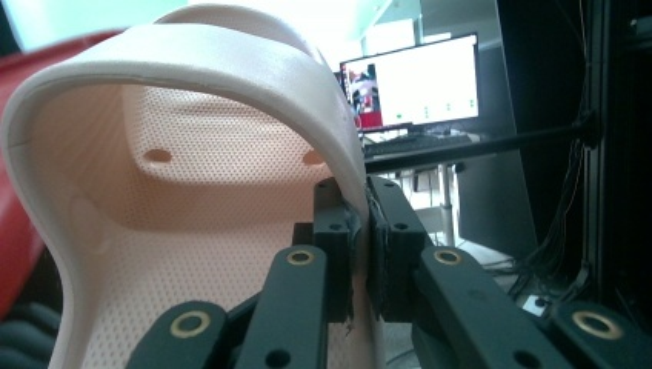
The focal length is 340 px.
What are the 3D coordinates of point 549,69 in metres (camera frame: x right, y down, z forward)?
(0.694, -0.354, 1.027)

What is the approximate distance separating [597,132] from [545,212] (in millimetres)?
387

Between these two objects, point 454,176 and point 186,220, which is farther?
point 454,176

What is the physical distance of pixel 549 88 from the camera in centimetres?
104.0

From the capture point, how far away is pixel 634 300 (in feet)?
3.38

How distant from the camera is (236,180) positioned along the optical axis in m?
0.19

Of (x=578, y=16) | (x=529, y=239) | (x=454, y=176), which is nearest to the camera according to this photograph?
(x=578, y=16)

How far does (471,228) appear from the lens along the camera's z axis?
1.78 meters

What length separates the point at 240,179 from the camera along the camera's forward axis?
0.19 metres

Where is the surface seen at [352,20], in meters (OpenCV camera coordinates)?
(0.371, -2.207, 4.499)

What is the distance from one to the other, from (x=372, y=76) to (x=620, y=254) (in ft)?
3.79

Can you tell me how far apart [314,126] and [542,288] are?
173.1 centimetres

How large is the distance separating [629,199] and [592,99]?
30.7 cm

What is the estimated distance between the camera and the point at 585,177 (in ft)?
3.33

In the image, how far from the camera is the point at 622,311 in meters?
1.04

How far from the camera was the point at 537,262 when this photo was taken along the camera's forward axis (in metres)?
1.41

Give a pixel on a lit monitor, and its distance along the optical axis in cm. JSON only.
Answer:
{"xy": [415, 82], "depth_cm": 154.1}

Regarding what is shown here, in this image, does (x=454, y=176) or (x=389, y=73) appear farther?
(x=454, y=176)
